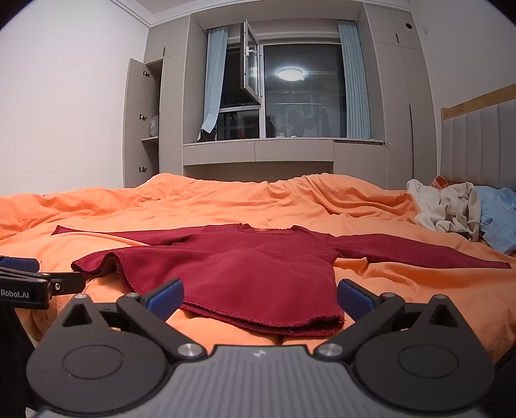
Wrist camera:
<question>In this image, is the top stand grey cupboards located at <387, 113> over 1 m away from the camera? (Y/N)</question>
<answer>Y</answer>
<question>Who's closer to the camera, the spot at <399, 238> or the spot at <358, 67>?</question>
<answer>spot at <399, 238></answer>
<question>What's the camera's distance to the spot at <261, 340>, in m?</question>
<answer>0.18</answer>
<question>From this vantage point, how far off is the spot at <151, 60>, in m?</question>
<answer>1.99</answer>
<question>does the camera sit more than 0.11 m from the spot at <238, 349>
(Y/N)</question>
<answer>N</answer>
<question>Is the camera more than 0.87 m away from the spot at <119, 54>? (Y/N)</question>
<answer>Y</answer>
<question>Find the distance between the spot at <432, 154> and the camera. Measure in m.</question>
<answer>1.71</answer>
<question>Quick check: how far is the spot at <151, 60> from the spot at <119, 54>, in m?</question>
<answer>0.44</answer>
